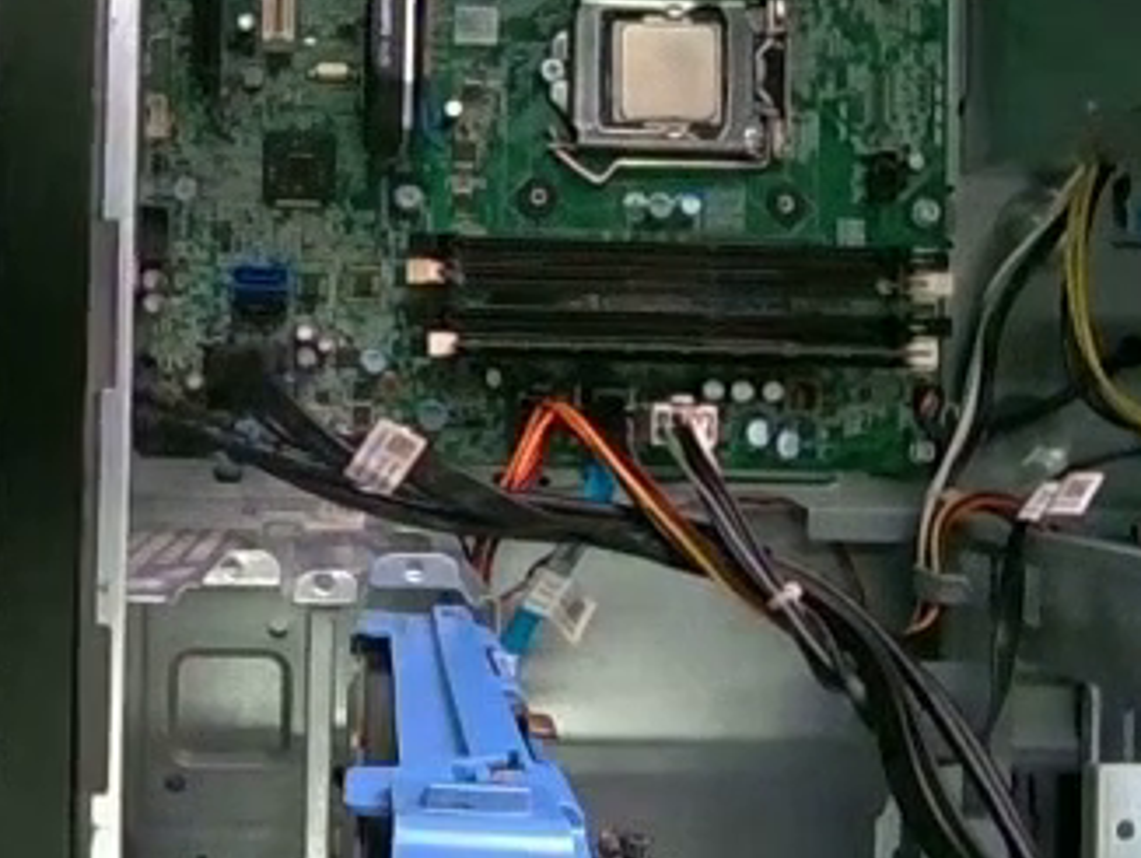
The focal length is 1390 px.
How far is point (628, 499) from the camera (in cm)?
37.1
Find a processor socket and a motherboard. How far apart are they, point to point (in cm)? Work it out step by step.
Processor socket: at (673, 78), depth ≈ 41.1 cm
Motherboard: at (551, 26), depth ≈ 41.5 cm
Offset across the image ≈ 4.0 cm
Depth offset = 41.5 - 41.1 = 0.4 cm
Straight-line distance = √(offset across the image² + depth offset²) = √(4.0² + 0.4²) = 4.0 cm
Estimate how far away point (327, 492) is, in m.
0.35
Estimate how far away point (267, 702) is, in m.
0.43
